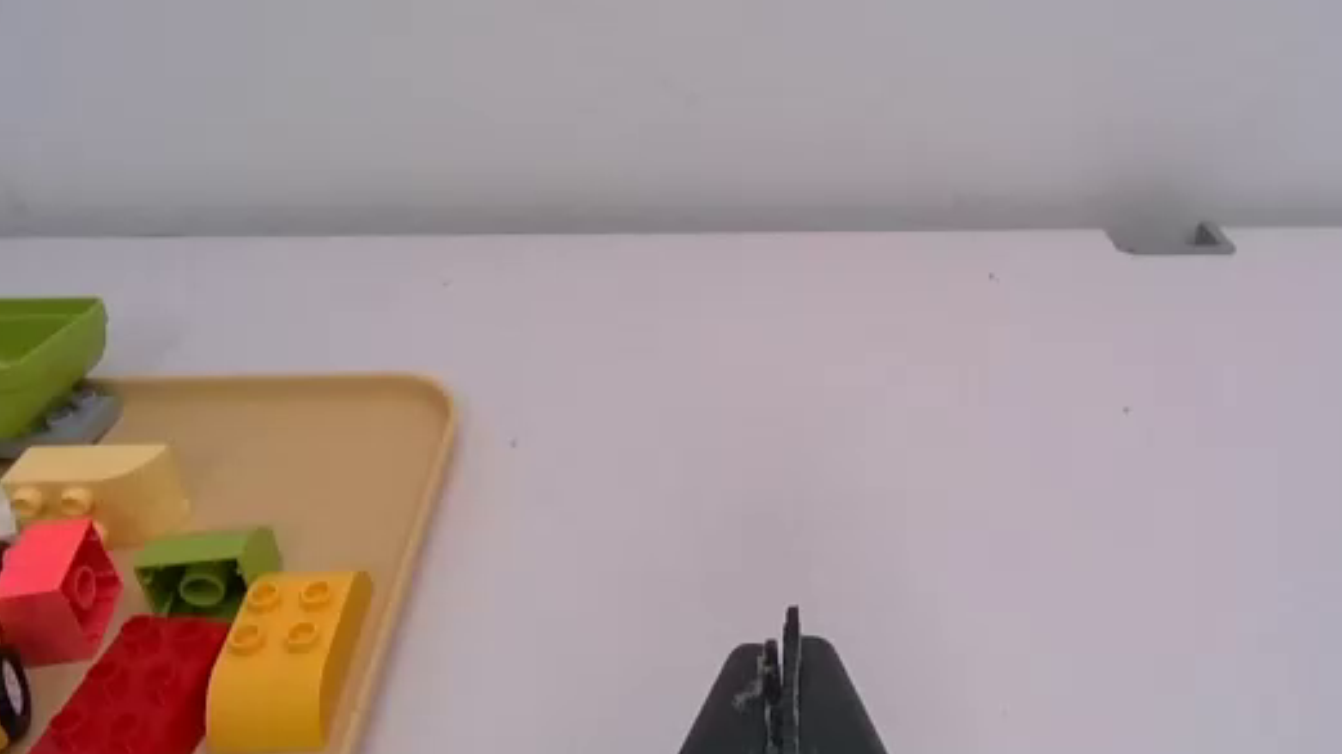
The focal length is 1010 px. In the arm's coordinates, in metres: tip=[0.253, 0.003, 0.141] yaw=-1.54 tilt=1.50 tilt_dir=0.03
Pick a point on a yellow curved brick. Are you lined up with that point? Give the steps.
Yellow curved brick: at (287, 665)
Where the gripper would land, going straight down: below the picture
Gap right in the picture ≈ -0.138 m
Gap up in the picture ≈ 0.136 m
Picture right, in the arm's axes = (cos(yaw), sin(yaw)) = (cos(-1.54), sin(-1.54)) = (0.031, -1.000)
Picture up, in the arm's axes = (-sin(yaw), cos(yaw)) = (1.000, 0.031)
Move = gap right × picture right + gap up × picture up = -0.138 × (0.031, -1.000) + 0.136 × (1.000, 0.031) = (0.132, 0.142) m
Target = tip + move = (0.253, 0.003) + (0.132, 0.142) = (0.385, 0.145) m
Length of the move = √(0.132² + 0.142²) = 0.194 m
Lined up (within 0.02 m)? 0.194 ≥ 0.02, so no
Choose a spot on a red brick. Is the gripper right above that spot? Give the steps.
Red brick: at (117, 734)
Where the gripper would land, going straight down: below the picture
Gap right in the picture ≈ -0.177 m
Gap up in the picture ≈ 0.114 m
Picture right, in the arm's axes = (cos(yaw), sin(yaw)) = (cos(-1.54), sin(-1.54)) = (0.031, -1.000)
Picture up, in the arm's axes = (-sin(yaw), cos(yaw)) = (1.000, 0.031)
Move = gap right × picture right + gap up × picture up = -0.177 × (0.031, -1.000) + 0.114 × (1.000, 0.031) = (0.109, 0.181) m
Target = tip + move = (0.253, 0.003) + (0.109, 0.181) = (0.362, 0.184) m
Length of the move = √(0.109² + 0.181²) = 0.211 m
Lined up (within 0.02 m)? 0.211 ≥ 0.02, so no
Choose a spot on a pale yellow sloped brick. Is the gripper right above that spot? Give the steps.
Pale yellow sloped brick: at (106, 482)
Where the gripper would land, going straight down: below the picture
Gap right in the picture ≈ -0.227 m
Gap up in the picture ≈ 0.206 m
Picture right, in the arm's axes = (cos(yaw), sin(yaw)) = (cos(-1.54), sin(-1.54)) = (0.031, -1.000)
Picture up, in the arm's axes = (-sin(yaw), cos(yaw)) = (1.000, 0.031)
Move = gap right × picture right + gap up × picture up = -0.227 × (0.031, -1.000) + 0.206 × (1.000, 0.031) = (0.199, 0.233) m
Target = tip + move = (0.253, 0.003) + (0.199, 0.233) = (0.452, 0.236) m
Length of the move = √(0.199² + 0.233²) = 0.306 m
Lined up (within 0.02 m)? 0.306 ≥ 0.02, so no
